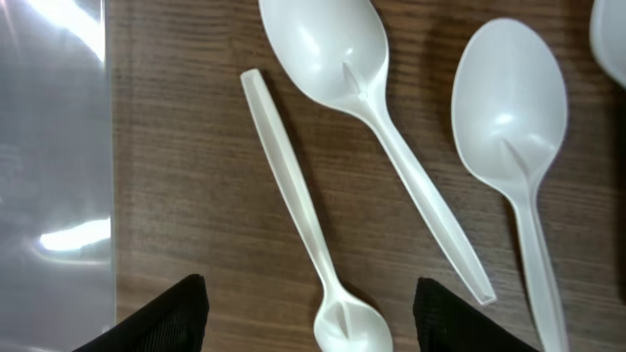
<question>Please report the left/right offset of the white spoon at column 510, row 98 from the gripper. [inches] Answer in a sentence.</question>
<answer>Centering the tool tip on the white spoon at column 510, row 98 calls for a sideways translation of 2.7 inches right.</answer>
<question>Along the approach direction, how far must the gripper still advance to reach the white spoon at column 510, row 98? [inches] Answer in a sentence.</question>
<answer>For the fingertips to be even with the white spoon at column 510, row 98, the arm must advance 1.5 inches.</answer>
<question>How far above or below the gripper's pointing line is the white spoon at column 510, row 98 in the wrist camera image? [inches] Answer in a sentence.</question>
<answer>According to the wrist camera, the white spoon at column 510, row 98 sits relative to the claw's center line at 2.0 inches up.</answer>
